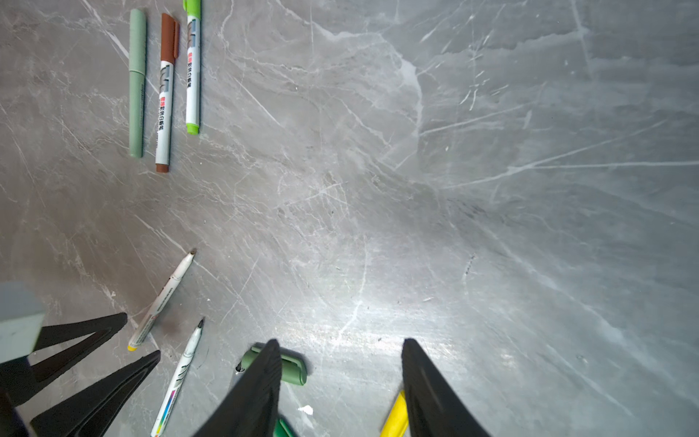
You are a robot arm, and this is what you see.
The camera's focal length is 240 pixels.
Of pixel (x=462, y=349) and pixel (x=81, y=101), the one farther from the camera is pixel (x=81, y=101).
The distance between the lens and pixel (x=417, y=62) is 17.5 centimeters.
The yellow cap located at (x=395, y=416) is at a depth of 17.6 centimeters.
Going straight from the yellow cap located at (x=395, y=416) to pixel (x=462, y=349) covers 6.7 centimeters.
Comparing pixel (x=249, y=370) with pixel (x=551, y=79), the nearer to the camera is pixel (x=249, y=370).
The camera's distance to pixel (x=501, y=242) comes out to 16.1 centimeters.
